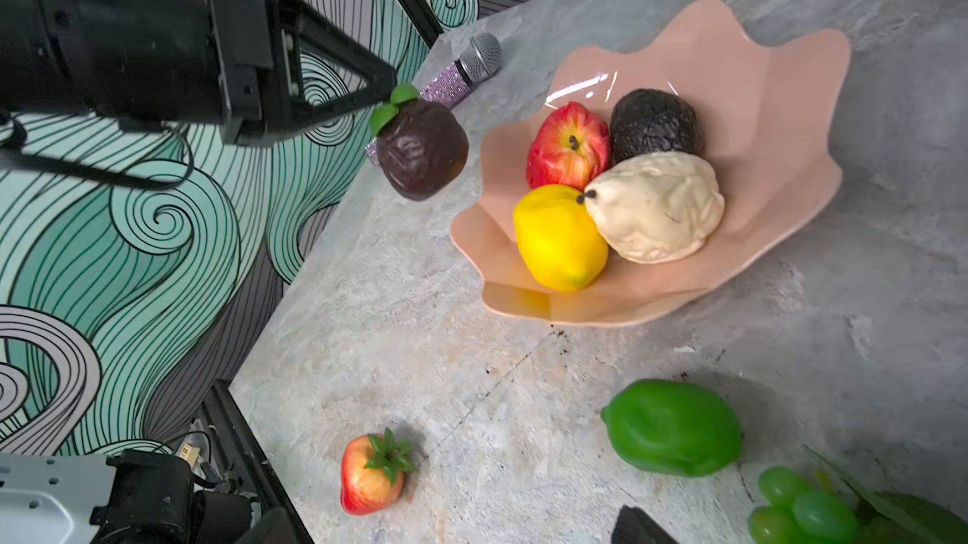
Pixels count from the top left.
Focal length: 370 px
- gripper too close to the dark purple fruit at (422, 150). which way should it move sideways, left or right?
A: left
B: right
- B: right
- Is the salmon fruit bowl at (795, 132) to the left or right of the strawberry at (370, 474) in the image?
A: left
B: right
- B: right
- Is advancing the gripper 7.8 cm too little to take its fingertips up to the salmon fruit bowl at (795, 132)?
A: No
B: Yes
- B: Yes
- With the salmon fruit bowl at (795, 132) as the fixed target, is the strawberry at (370, 474) moved down or up in the image?
A: down
B: up
- B: up
